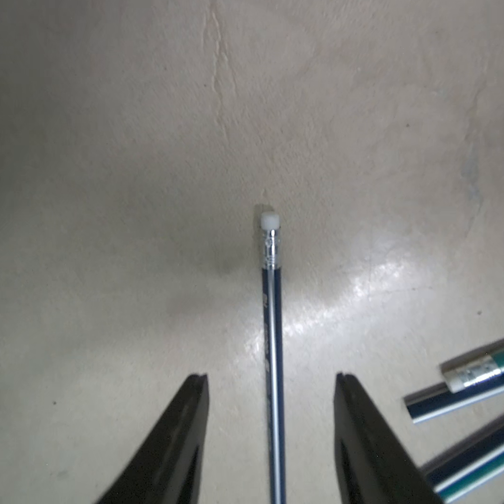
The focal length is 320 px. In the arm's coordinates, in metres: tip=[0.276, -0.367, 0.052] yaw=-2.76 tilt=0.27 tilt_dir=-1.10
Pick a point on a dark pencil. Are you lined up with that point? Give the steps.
Dark pencil: at (273, 309)
Going straight down, the gripper lands at: (280, 333)
Gap right in the image ≈ -0.003 m
Gap up in the image ≈ 0.010 m
Image right, in the arm's axes = (cos(yaw), sin(yaw)) = (cos(-2.76), sin(-2.76)) = (-0.928, -0.372)
Image up, in the arm's axes = (-sin(yaw), cos(yaw)) = (0.372, -0.928)
Move = gap right * image right + gap up * image up = -0.003 * (-0.928, -0.372) + 0.010 * (0.372, -0.928) = (0.007, -0.008) m
Goal = tip + move = (0.276, -0.367) + (0.007, -0.008) = (0.283, -0.375) m
Distance to move = sqrt(0.007^2 + (-0.008)^2) = 0.011 m
Lined up (within 0.02 m)? 0.011 < 0.02, so yes
